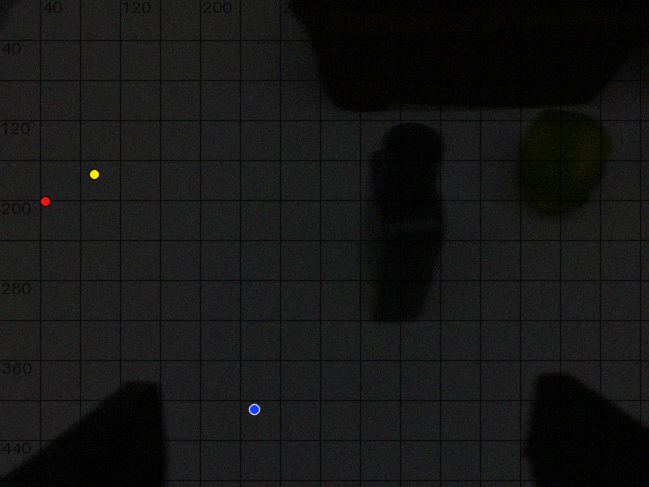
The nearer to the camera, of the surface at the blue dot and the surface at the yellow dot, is the surface at the blue dot.
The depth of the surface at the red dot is 0.47m.
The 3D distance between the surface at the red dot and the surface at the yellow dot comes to 0.04m.
